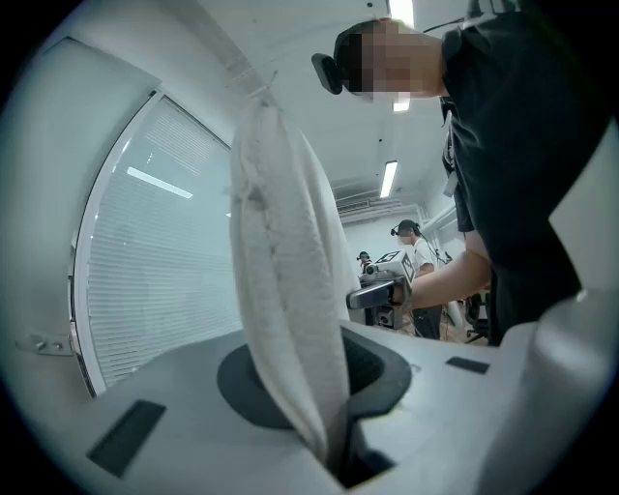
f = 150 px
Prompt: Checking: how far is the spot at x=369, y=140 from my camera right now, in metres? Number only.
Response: 1.991

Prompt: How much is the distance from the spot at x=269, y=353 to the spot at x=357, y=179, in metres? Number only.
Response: 3.297

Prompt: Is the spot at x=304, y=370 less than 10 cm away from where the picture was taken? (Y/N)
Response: Y

